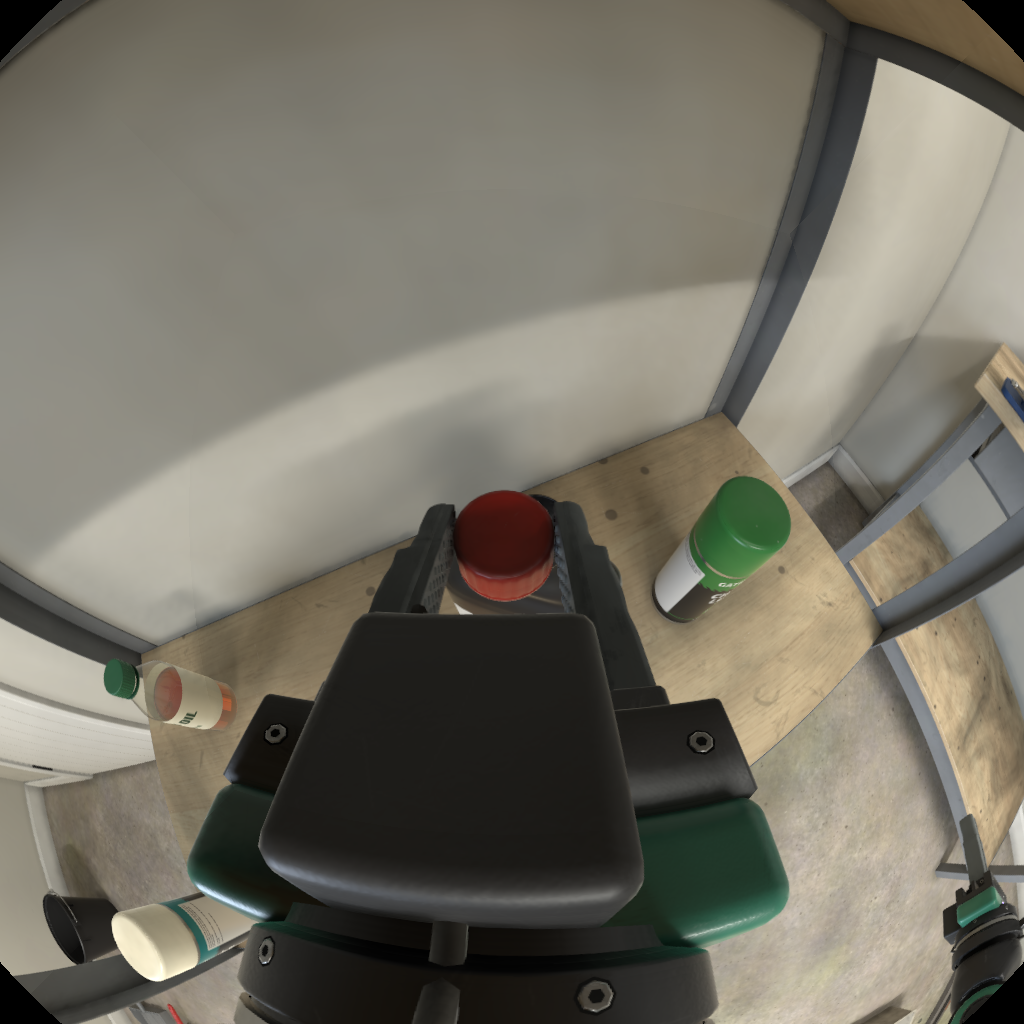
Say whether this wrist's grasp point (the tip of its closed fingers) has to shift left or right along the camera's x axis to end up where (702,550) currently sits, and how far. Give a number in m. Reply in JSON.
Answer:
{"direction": "right", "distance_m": 0.146}

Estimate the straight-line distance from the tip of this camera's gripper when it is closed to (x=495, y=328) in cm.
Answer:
18.1

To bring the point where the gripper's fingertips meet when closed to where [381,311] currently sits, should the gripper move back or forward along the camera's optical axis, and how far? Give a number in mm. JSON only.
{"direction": "forward", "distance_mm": 63}

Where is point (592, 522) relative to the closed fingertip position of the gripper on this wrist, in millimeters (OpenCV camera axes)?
(93, 8, 285)

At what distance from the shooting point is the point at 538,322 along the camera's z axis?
0.969ft

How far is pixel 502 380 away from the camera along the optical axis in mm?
331

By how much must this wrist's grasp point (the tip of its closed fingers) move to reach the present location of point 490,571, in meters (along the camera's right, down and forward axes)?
(-0.005, 0.017, -0.025)

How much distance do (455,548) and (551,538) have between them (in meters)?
0.035

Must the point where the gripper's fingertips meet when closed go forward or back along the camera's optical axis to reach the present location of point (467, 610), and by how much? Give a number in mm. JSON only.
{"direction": "forward", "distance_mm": 111}

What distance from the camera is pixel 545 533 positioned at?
150 millimetres

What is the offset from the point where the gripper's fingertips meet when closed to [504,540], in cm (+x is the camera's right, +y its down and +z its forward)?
(0.0, 0.7, -1.9)

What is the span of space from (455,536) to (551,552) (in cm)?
3.6

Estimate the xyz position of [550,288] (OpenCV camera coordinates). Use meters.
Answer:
(0.028, -0.165, 0.273)

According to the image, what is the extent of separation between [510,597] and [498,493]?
0.041 meters

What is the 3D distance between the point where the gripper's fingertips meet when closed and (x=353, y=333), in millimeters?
169

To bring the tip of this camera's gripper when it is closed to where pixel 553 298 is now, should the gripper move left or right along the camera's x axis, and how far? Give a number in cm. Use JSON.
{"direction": "right", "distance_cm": 3.4}

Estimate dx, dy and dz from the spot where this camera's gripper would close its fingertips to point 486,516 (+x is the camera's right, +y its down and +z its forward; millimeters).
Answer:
(-7, -2, -13)

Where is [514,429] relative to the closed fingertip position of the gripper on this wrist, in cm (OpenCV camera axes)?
(0.5, -8.3, 22.2)

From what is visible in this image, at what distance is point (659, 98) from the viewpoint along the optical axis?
15.9 centimetres

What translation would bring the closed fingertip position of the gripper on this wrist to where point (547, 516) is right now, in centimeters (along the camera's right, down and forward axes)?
(1.6, -0.2, -1.4)
